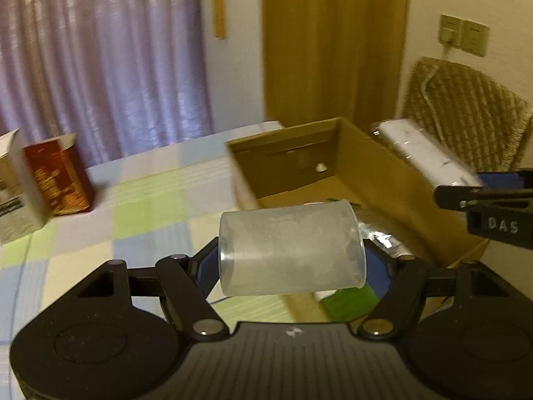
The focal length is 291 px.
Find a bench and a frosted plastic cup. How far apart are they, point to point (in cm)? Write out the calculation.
Bench: at (105, 221), depth ≈ 45.7 cm
Frosted plastic cup: at (293, 250), depth ≈ 12.9 cm
Gap across the image ≈ 35.9 cm
Depth gap = 45.7 - 12.9 = 32.8 cm
Total distance = √(gap across the image² + depth gap²) = √(35.9² + 32.8²) = 48.6 cm
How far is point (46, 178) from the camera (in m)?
0.397
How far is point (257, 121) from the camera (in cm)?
84.4
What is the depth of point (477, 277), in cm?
8.0
